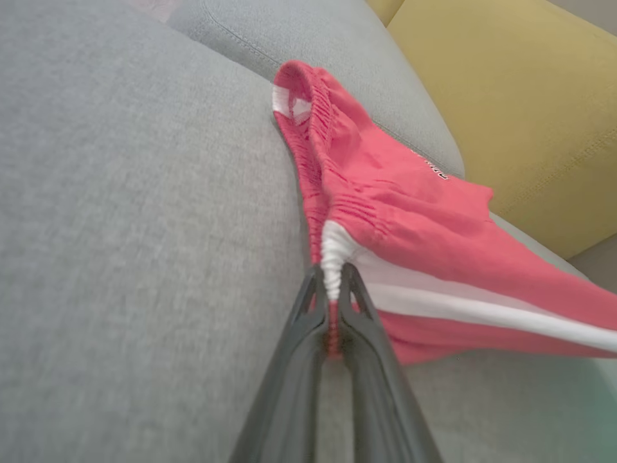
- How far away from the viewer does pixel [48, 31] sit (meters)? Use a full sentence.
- Pixel [48, 31] is at a depth of 0.158 m.
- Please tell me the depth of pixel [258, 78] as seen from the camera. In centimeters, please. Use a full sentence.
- From where the picture was taken, pixel [258, 78] is about 26.3 cm away.
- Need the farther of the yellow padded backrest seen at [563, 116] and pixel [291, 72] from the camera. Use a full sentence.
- As for the yellow padded backrest seen at [563, 116] and pixel [291, 72], the farther away is the yellow padded backrest seen at [563, 116].
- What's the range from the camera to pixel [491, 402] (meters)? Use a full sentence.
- Pixel [491, 402] is at a depth of 0.149 m.
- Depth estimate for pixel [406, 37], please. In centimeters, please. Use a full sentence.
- Pixel [406, 37] sits 112.0 cm from the camera.
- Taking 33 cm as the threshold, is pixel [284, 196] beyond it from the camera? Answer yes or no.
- no
